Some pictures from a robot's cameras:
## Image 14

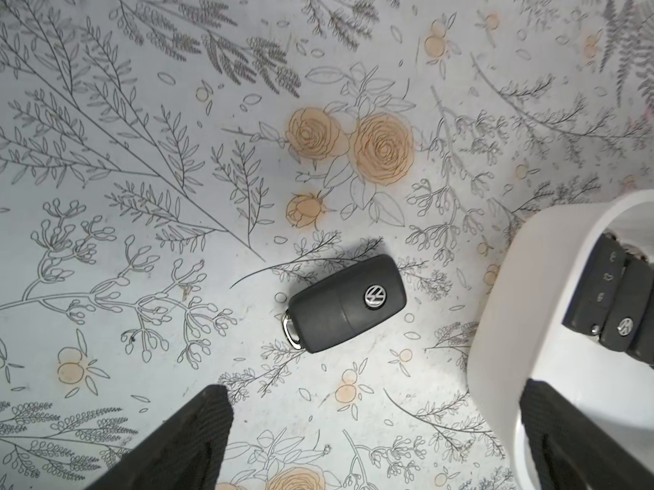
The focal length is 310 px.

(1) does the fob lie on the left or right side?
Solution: right
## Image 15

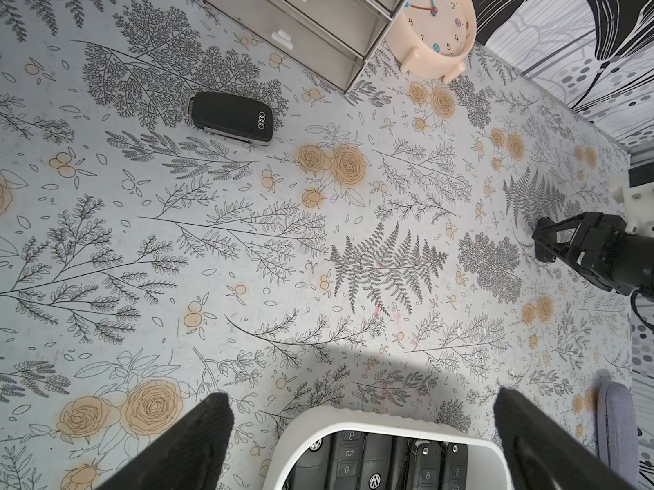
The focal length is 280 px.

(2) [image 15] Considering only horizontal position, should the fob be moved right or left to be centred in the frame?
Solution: right
